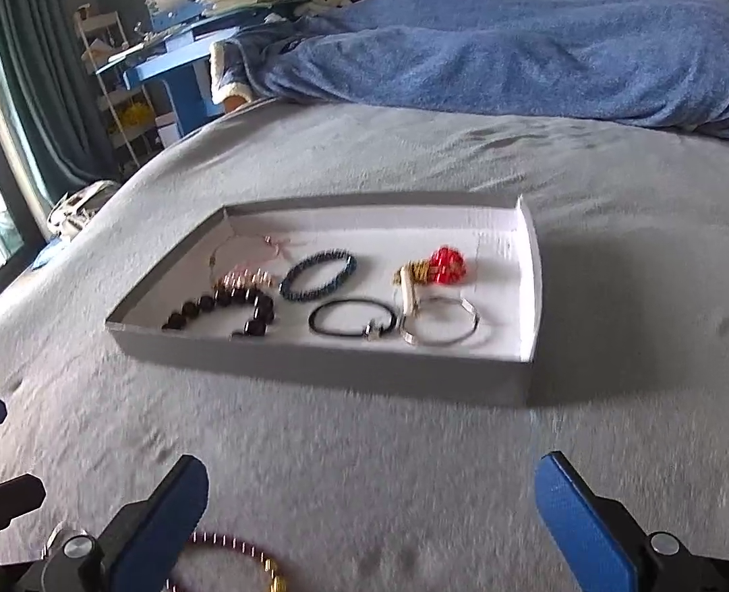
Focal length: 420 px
<question>Compute the depth of the surface at (302, 341) in camera coordinates. [millimetres] A rough figure will do. Use a full sentence.</question>
<answer>The range from the camera to the surface at (302, 341) is 271 millimeters.</answer>
<question>How far does the camera sit from the surface at (393, 480)? [millimetres] A rough figure will do. Use a full sentence.</question>
<answer>From where the picture was taken, the surface at (393, 480) is about 182 millimeters away.</answer>
<question>From this vantage point, how far off is the surface at (452, 346)? [millimetres] A rough figure will do. Tell me briefly.</question>
<answer>The depth at the surface at (452, 346) is 243 millimeters.</answer>
